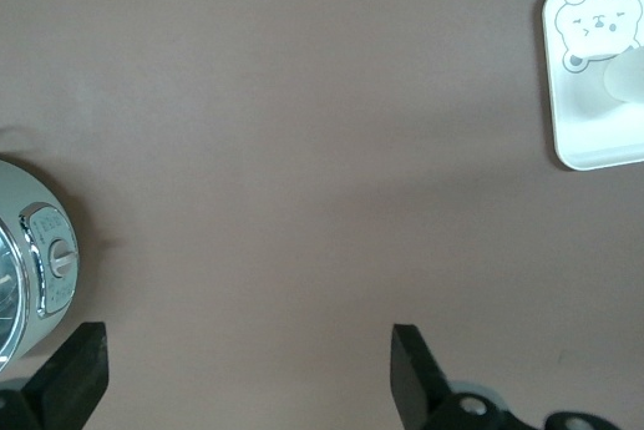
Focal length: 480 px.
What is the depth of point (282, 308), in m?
0.609
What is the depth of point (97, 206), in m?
0.598
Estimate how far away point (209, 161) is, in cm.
59.0
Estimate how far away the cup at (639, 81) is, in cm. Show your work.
Physical size ~ 5.9 cm
Opposite edges: (639, 47), (639, 102)
Size in pixels = 102 - 47 = 55 px
Depth = focal length * physical size / size in pixels = 480 * 5.9 / 55 = 51.5 cm
